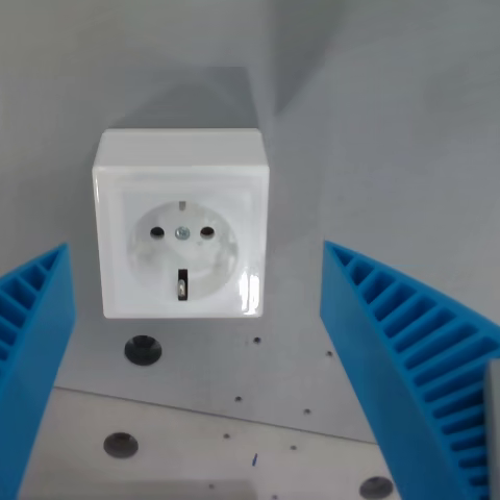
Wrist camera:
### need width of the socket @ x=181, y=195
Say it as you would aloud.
two inches

